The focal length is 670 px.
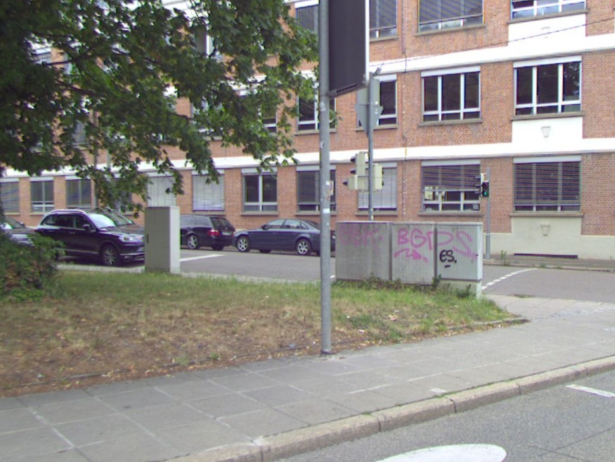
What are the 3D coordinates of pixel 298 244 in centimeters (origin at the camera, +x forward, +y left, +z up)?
(2566, 33, -48)

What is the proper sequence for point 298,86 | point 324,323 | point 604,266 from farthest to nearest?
point 604,266 > point 298,86 > point 324,323

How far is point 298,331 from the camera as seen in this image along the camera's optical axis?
7696 millimetres

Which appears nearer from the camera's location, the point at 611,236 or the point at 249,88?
the point at 249,88

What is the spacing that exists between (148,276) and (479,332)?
7.03 m

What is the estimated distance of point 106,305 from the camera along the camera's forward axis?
8182mm

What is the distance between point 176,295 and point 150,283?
226 cm

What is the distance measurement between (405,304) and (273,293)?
6.74ft

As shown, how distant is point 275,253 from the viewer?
973 inches

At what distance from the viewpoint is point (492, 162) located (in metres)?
26.5

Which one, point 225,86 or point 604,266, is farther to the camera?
point 604,266

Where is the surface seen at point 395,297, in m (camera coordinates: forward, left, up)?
(10.08, -1.34, -0.97)

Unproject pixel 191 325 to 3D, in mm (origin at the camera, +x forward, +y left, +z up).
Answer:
(7273, 1251, -983)

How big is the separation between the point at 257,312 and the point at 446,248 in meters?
4.74

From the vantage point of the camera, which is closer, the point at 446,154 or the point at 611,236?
the point at 611,236

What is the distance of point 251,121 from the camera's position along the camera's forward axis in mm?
11041

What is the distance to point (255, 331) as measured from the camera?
7420 millimetres

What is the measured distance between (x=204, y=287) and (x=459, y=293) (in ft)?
14.3

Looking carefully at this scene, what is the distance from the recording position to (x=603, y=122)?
24391mm

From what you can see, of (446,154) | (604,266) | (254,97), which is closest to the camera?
(254,97)

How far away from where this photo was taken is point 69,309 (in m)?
7.74

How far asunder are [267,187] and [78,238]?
17.9 meters

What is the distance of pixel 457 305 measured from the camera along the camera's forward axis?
33.1ft
